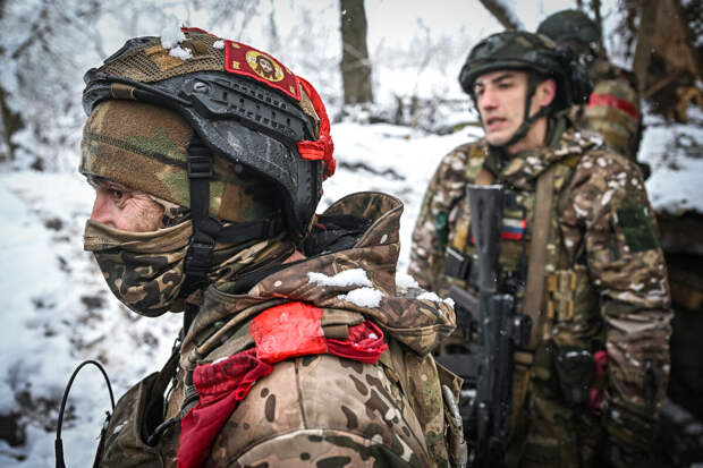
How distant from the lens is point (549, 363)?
9.45ft

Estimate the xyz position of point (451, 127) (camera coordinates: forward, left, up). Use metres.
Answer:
(5.14, -1.38, 1.46)

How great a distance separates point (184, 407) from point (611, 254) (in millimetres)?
2733

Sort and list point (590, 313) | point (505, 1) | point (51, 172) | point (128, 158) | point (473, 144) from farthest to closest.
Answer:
point (51, 172)
point (505, 1)
point (473, 144)
point (590, 313)
point (128, 158)

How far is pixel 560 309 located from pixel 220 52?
110 inches

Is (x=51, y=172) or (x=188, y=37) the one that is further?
(x=51, y=172)

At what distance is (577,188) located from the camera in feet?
9.02

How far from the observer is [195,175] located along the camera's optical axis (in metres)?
1.24

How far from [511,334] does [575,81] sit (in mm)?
2110

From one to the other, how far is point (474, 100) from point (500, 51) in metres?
0.50

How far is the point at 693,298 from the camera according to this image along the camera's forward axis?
15.6ft

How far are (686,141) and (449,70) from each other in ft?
18.6

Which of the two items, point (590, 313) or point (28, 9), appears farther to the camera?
point (28, 9)

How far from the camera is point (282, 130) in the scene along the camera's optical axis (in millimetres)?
1312

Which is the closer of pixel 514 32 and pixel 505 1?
pixel 514 32

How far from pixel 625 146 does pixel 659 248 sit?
2.47 meters

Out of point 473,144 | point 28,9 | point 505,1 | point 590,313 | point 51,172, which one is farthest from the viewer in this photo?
point 51,172

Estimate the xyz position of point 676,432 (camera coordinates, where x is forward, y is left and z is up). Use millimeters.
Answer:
(4500, -3905, -2385)

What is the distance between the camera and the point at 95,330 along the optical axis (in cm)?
439

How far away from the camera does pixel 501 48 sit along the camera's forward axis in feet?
9.69

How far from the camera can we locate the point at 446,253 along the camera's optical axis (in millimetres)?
3344

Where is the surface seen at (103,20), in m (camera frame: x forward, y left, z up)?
(2.17, 1.44, 1.24)

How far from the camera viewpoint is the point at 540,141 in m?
3.11
